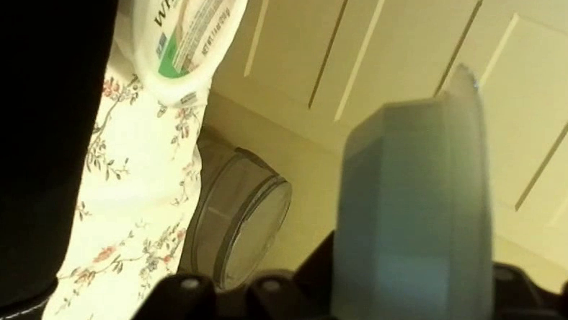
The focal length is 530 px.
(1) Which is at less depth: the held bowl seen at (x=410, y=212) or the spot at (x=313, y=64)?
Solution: The held bowl seen at (x=410, y=212)
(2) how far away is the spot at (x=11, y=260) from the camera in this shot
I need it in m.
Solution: About 0.226 m
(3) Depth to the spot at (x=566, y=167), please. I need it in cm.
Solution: About 142.3 cm
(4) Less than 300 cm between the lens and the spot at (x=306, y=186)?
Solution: Yep
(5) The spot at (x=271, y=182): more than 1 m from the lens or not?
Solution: Yep
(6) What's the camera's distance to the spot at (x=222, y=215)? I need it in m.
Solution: About 1.718 m
